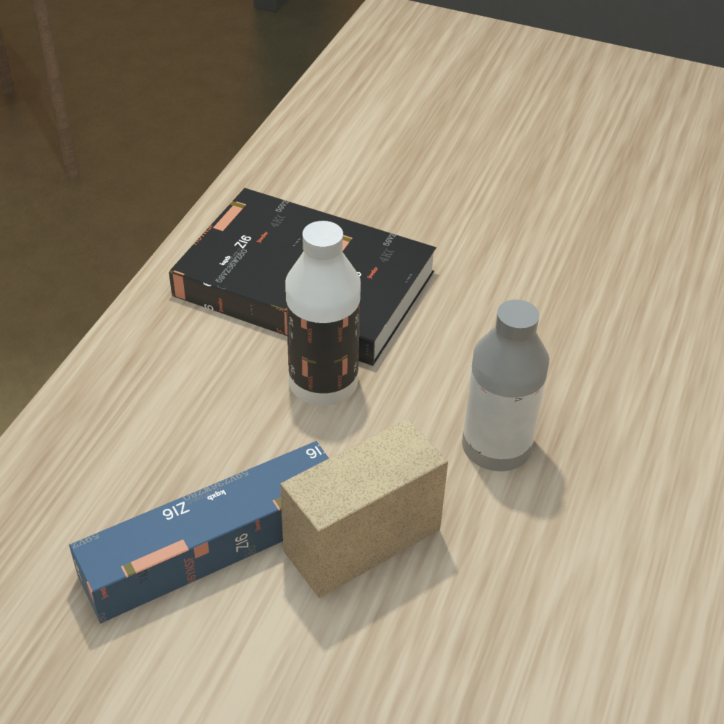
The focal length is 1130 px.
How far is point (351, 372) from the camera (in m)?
0.92
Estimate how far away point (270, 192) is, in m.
1.13
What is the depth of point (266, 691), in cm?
74.9
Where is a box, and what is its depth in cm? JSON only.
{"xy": [187, 536], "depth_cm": 78.6}
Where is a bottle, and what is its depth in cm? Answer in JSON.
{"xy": [323, 318], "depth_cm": 86.0}
